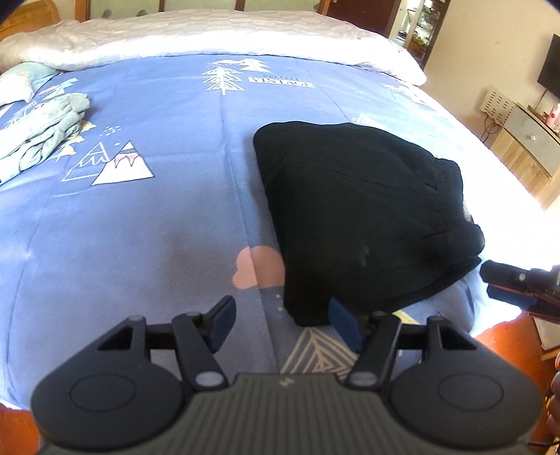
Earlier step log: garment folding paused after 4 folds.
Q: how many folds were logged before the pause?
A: 4 folds
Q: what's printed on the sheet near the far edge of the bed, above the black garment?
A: There are white tree shapes with some lettering beside them.
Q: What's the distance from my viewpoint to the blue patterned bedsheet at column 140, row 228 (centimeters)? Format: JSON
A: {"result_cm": 22.9}
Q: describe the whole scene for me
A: A black garment is lying folded on a bed covered with a blue patterned sheet. A rolled white quilt runs along the far side, and a light-coloured cloth sits at the left. Black gripper parts are visible along the bottom and right edges.
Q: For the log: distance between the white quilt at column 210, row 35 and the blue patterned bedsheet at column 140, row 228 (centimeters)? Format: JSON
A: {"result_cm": 75.2}
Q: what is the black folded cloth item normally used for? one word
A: Wearing
